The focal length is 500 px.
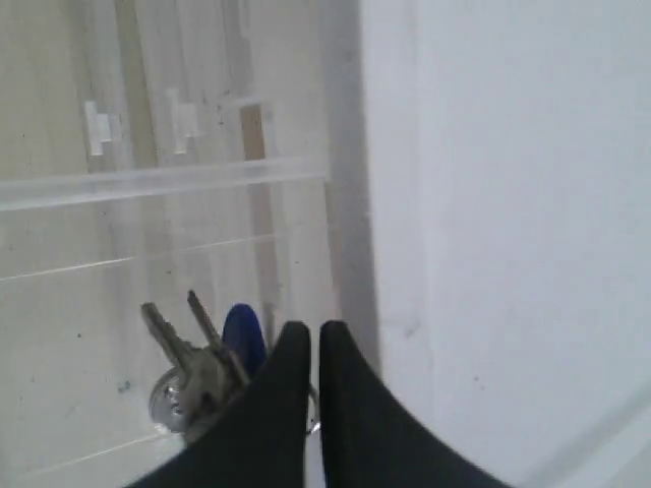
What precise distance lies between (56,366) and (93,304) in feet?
0.13

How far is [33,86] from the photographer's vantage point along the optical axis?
0.929 feet

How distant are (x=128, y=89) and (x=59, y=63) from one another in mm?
39

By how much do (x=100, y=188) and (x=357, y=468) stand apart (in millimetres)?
285

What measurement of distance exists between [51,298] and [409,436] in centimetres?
28.3

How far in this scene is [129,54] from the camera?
0.31 m

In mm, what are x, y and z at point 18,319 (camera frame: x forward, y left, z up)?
(287, 173, -56)

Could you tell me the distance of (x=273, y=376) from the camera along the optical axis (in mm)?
89

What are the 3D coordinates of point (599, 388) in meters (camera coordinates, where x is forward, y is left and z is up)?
(0.217, -0.118, -0.072)

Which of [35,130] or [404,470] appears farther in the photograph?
[35,130]

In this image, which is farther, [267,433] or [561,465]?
[561,465]

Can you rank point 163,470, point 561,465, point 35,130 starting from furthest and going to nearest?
point 35,130 > point 561,465 > point 163,470

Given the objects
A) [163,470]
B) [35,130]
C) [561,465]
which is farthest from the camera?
[35,130]

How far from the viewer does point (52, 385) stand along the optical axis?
0.30m

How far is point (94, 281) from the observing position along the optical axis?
308mm

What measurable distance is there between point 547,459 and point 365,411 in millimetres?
159

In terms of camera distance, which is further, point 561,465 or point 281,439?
point 561,465

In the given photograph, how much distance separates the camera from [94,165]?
0.30m

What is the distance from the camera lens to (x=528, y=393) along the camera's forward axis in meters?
0.19

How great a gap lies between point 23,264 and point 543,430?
0.908 ft

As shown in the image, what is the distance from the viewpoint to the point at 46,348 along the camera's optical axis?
29.6 centimetres

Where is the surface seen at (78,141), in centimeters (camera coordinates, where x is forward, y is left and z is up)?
(29.9, 14.5, 4.7)

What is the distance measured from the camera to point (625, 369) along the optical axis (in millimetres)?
226
